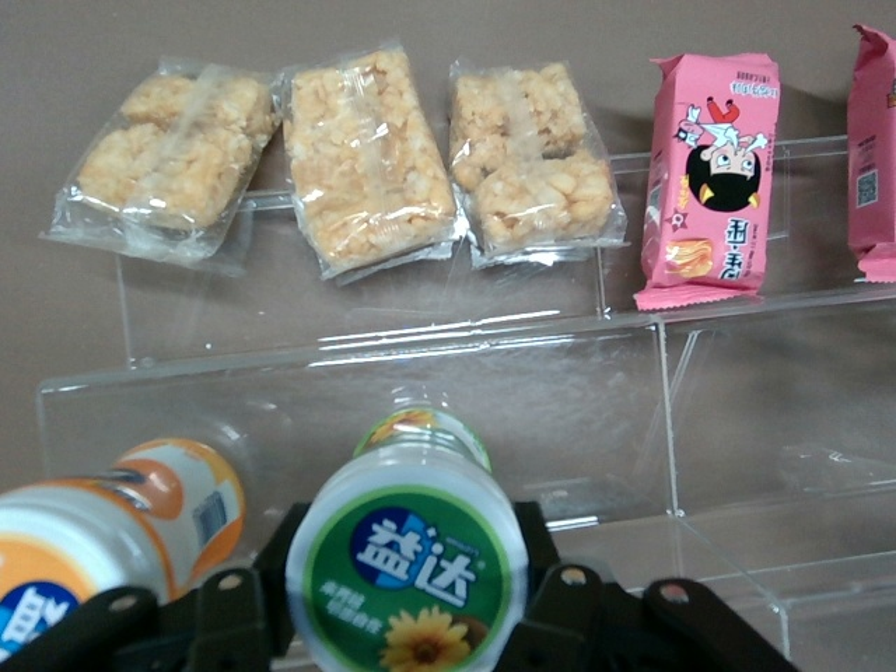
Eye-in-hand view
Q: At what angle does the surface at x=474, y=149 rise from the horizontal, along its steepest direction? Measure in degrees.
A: 26 degrees.
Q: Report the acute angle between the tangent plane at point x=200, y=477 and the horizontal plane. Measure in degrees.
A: 86 degrees.
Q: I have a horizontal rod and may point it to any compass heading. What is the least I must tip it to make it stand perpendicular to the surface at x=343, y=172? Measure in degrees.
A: 69 degrees.
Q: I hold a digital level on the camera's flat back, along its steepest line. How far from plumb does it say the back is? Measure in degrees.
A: 87 degrees.
